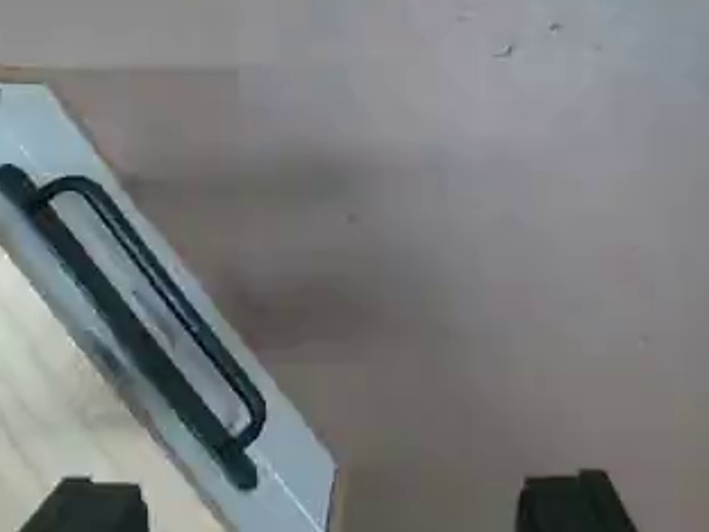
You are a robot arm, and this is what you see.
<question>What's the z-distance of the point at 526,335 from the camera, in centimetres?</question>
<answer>60.6 cm.</answer>
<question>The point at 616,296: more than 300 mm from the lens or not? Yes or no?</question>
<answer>Yes.</answer>
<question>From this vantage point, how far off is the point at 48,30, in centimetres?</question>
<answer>58.0 cm.</answer>
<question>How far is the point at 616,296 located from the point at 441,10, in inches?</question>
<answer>8.9 in.</answer>
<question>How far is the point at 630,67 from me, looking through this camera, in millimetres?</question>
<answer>567 mm.</answer>
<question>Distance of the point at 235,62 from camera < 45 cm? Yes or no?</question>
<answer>No.</answer>
